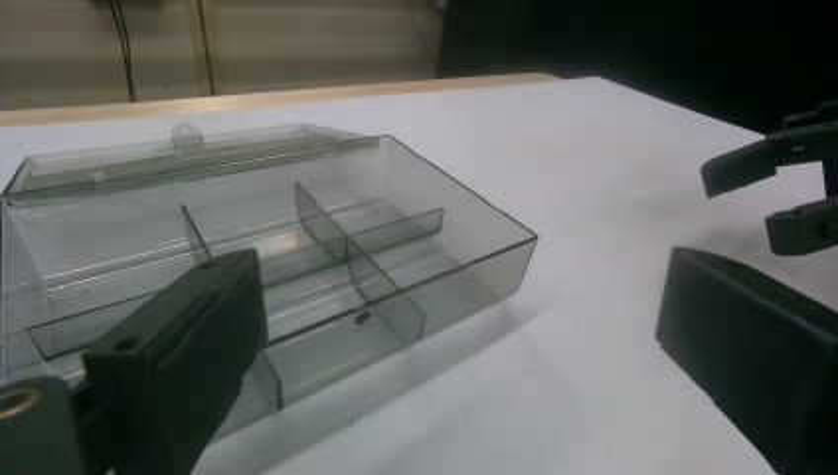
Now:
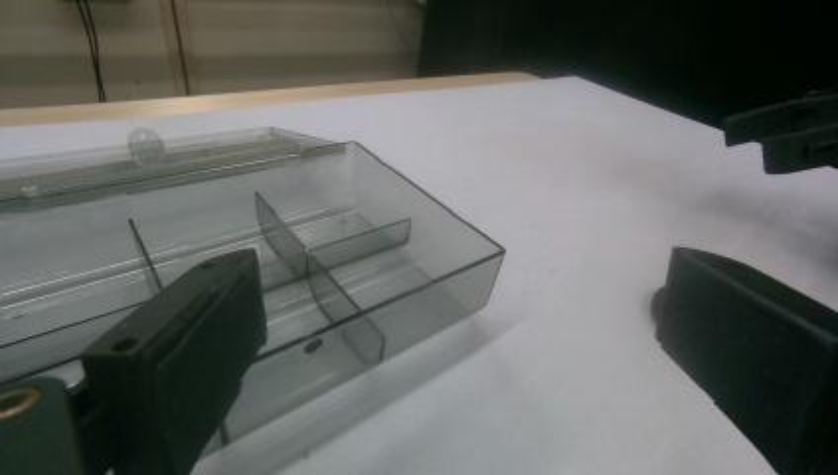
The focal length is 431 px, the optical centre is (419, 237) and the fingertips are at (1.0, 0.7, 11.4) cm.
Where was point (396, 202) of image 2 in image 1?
[428, 193]
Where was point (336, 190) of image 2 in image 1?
[369, 183]
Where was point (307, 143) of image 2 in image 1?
[342, 137]
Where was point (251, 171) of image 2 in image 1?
[293, 161]
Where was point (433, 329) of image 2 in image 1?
[467, 311]
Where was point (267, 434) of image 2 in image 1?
[317, 402]
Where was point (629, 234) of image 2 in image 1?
[655, 228]
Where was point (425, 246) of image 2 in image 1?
[456, 236]
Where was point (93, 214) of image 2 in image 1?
[151, 199]
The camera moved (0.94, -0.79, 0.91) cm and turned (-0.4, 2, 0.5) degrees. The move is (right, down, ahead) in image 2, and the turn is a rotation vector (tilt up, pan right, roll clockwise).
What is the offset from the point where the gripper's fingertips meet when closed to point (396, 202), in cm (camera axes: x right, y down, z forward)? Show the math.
In image 1: (428, 193)
Lens distortion: small
With the camera's turn undone = (428, 193) rotated by (0.4, -2, -0.5) degrees = (413, 190)
Parallax in x = 413 - 396 = 17 px
Pixels from centre = 413 - 419 = -6 px
Depth = (focal length * move right - pixels from centre * move ahead) / parallax = (431 * 0.94 - (-6) * 0.91) / 17 = (405.14 - (-5.46)) / 17 = 410.6 / 17 = 24.2 cm
Right of the camera = (x - centre x) * depth / focal length = (396 - 419) * 24.2 / 431 = -1.3 cm
Down from the camera = (y - centre y) * depth / focal length = (202 - 237) * 24.2 / 431 = -2.0 cm
Offset = (right, down, depth) - fingertips = (-1.3, -2.0, 24.2) - (1.0, 0.7, 11.4) = (-2.3, -2.7, 12.8) cm
Would closing now pinch that exact spot? no
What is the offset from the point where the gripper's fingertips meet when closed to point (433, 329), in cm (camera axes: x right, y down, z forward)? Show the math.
In image 1: (467, 311)
Lens distortion: small
With the camera's turn undone = (467, 311) rotated by (0.4, -2, -0.5) degrees = (452, 307)
Parallax in y = 307 - 329 = -22 px
Pixels from centre = 307 - 237 = 70 px
Depth = (focal length * move down - pixels from centre * move ahead) / parallax = (431 * (-0.79) - 70 * 0.91) / (-22) = (-340.49 - 63.7) / (-22) = -404.19 / (-22) = 18.4 cm
Right of the camera = (x - centre x) * depth / focal length = (433 - 419) * 18.4 / 431 = 0.6 cm
Down from the camera = (y - centre y) * depth / focal length = (329 - 237) * 18.4 / 431 = 3.9 cm
Offset = (right, down, depth) - fingertips = (0.6, 3.9, 18.4) - (1.0, 0.7, 11.4) = (-0.4, 3.2, 7.0) cm
Would closing now pinch that exact spot? no
